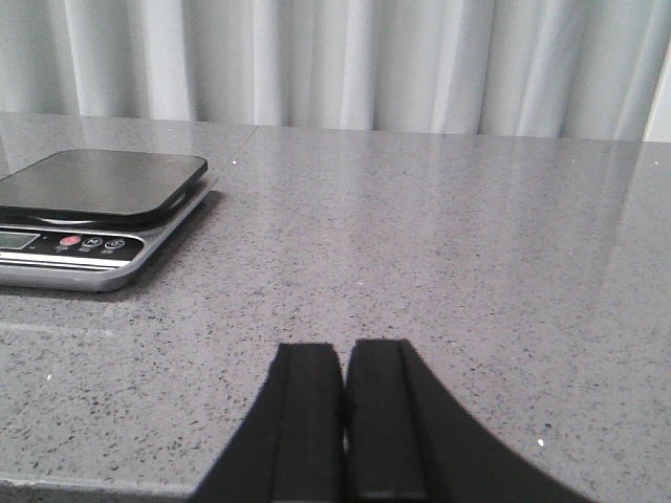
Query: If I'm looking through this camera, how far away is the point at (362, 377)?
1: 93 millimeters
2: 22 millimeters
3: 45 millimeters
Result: 1
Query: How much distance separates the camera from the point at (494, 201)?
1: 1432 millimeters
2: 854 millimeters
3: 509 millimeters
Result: 3
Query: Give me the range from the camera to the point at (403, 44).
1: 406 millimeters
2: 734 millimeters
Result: 2
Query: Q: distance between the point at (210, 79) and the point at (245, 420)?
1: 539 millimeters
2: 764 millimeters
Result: 2
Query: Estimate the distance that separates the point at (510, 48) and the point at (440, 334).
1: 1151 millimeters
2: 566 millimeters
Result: 2
